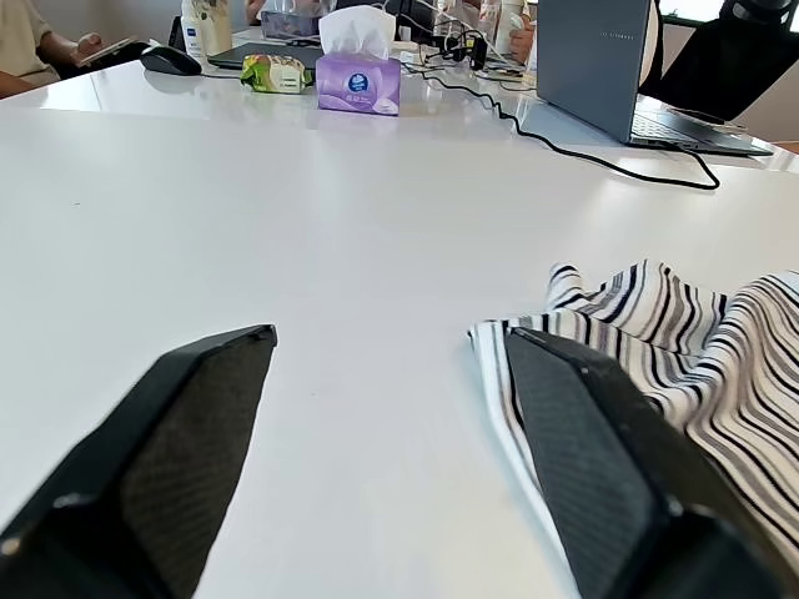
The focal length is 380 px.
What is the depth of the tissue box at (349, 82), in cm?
54.9
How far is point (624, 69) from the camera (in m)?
0.518
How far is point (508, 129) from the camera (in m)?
0.577
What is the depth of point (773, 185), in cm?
48.2
